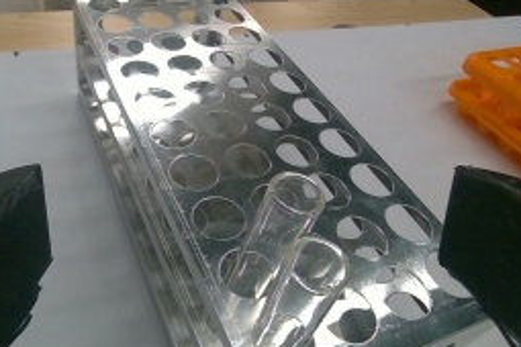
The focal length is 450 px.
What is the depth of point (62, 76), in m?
0.326
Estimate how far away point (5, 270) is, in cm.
7.6
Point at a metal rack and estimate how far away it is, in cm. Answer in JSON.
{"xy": [246, 137], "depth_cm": 19.0}
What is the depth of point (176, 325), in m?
0.187
